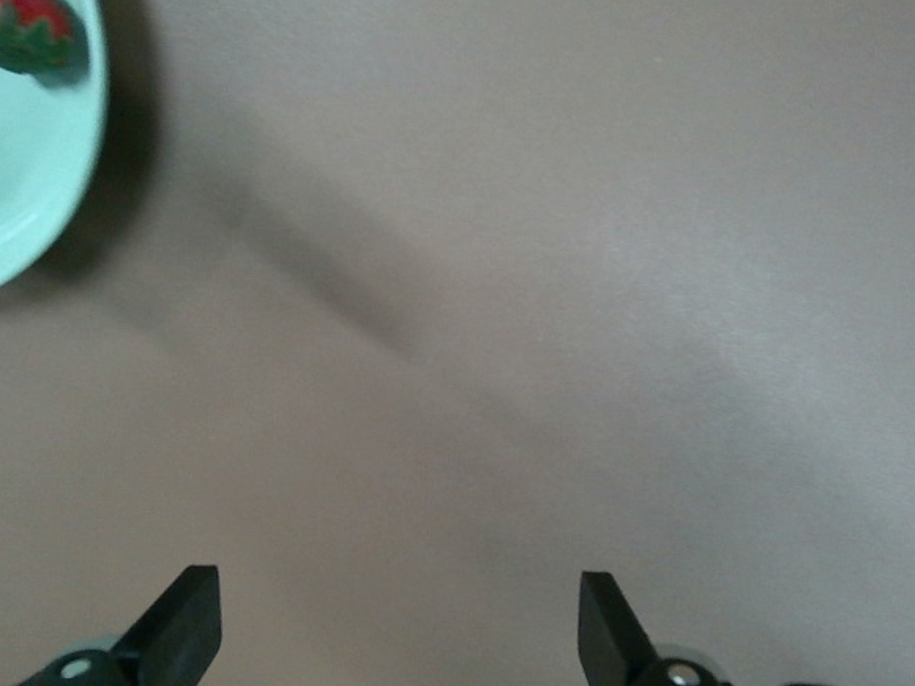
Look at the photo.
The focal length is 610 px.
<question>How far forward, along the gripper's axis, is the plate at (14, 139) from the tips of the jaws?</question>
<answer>3.4 inches</answer>
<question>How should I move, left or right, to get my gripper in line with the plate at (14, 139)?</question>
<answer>left</answer>
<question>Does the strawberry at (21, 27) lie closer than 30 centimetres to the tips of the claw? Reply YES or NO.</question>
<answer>YES</answer>
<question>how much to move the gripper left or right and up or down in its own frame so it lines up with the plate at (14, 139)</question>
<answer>left by 6.2 inches, then up by 5.8 inches</answer>
